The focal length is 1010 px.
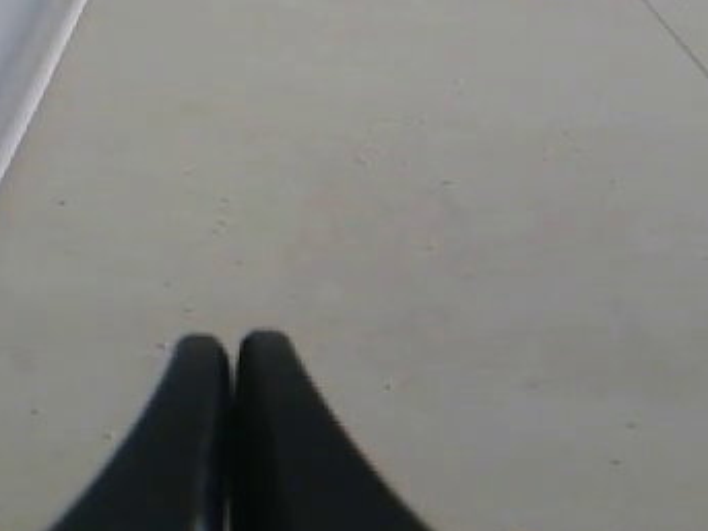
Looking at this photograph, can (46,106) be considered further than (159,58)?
No

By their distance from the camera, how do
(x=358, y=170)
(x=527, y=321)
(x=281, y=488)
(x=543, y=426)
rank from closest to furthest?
(x=281, y=488)
(x=543, y=426)
(x=527, y=321)
(x=358, y=170)

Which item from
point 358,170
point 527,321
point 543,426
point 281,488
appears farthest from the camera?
point 358,170

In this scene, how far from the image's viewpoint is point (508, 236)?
0.455m

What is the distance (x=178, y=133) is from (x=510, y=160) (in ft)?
0.530

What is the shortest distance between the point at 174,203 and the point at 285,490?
342 mm

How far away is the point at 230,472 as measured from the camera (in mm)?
100

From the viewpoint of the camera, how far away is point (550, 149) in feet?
1.693

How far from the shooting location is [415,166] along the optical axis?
479 millimetres

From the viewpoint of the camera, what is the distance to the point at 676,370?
0.415 meters

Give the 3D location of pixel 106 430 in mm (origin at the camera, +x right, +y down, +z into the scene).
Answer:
(-79, 53, 329)

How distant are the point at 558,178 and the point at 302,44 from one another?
0.499 feet

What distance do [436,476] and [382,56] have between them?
271 millimetres

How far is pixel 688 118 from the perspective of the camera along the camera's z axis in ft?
1.873

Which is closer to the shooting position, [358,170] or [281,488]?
[281,488]

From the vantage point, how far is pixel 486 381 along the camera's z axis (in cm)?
38.6

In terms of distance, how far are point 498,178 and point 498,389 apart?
134mm

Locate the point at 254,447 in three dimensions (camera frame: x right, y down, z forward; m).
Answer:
(-0.009, 0.017, 0.098)

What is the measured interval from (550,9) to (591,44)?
0.139 ft

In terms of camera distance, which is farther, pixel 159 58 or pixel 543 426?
pixel 159 58

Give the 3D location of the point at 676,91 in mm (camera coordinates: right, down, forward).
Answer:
(180, -99, 591)

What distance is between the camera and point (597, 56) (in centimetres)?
60.4

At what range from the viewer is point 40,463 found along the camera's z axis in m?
0.314
